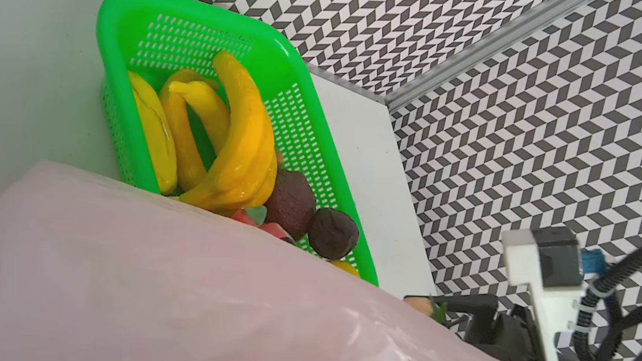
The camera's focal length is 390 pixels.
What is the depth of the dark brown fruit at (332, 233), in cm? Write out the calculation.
True size ≈ 5.7 cm
Edge pixels: (310, 223), (355, 245)
Size in the image = sqrt((355 - 310)^2 + (245 - 223)^2) = 50 px
Depth = focal length * true size / size in the image = 390 * 5.7 / 50 = 44.5 cm
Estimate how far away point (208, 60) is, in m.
0.473
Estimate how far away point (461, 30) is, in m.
0.750
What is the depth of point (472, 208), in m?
0.821
